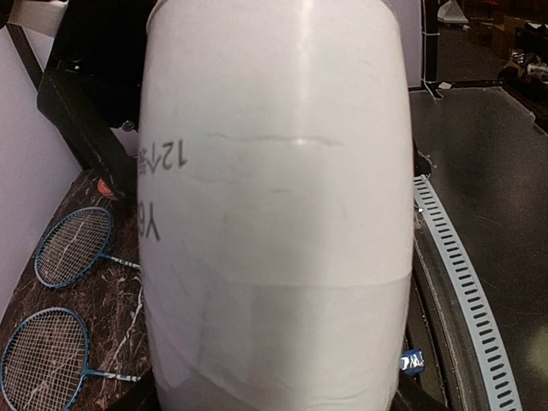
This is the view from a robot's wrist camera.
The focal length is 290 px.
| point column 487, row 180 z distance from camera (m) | 0.391 |
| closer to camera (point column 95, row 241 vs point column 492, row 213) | point column 492, row 213 |
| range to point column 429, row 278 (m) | 0.311 |
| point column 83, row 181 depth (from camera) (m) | 0.700 |
